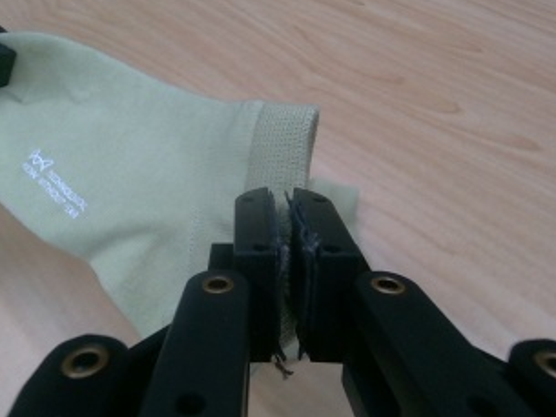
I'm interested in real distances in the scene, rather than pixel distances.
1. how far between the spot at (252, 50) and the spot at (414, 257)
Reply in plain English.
The segment joining the spot at (252, 50) and the spot at (414, 257) has a length of 195 mm.
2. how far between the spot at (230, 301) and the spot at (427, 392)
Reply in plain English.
The segment joining the spot at (230, 301) and the spot at (427, 392) has a length of 31 mm.
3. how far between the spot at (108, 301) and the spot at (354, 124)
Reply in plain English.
The segment joining the spot at (108, 301) and the spot at (354, 124) has a length of 182 mm.
